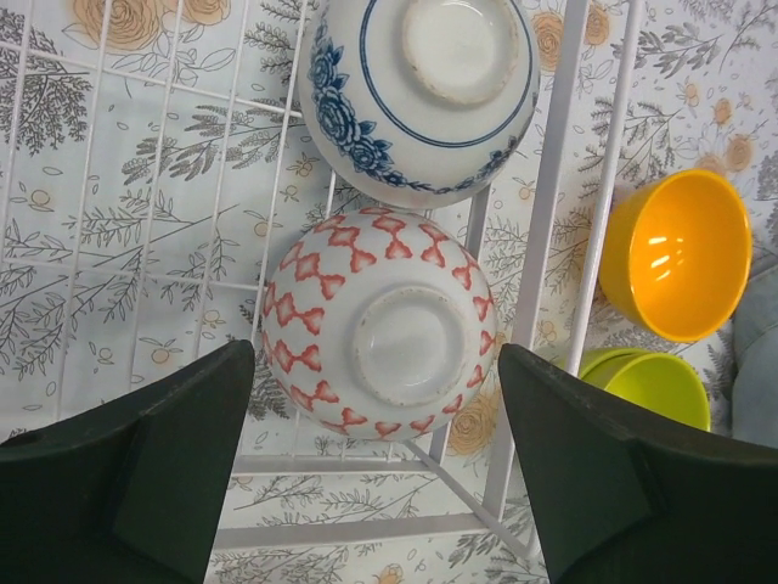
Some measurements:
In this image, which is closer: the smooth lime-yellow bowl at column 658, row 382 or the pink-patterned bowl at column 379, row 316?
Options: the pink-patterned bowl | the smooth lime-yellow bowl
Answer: the pink-patterned bowl
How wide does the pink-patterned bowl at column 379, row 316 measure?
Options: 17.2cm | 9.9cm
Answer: 9.9cm
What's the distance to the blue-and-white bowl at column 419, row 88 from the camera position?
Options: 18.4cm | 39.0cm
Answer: 18.4cm
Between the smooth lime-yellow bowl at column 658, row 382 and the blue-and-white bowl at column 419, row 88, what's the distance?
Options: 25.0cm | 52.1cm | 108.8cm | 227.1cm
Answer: 25.0cm
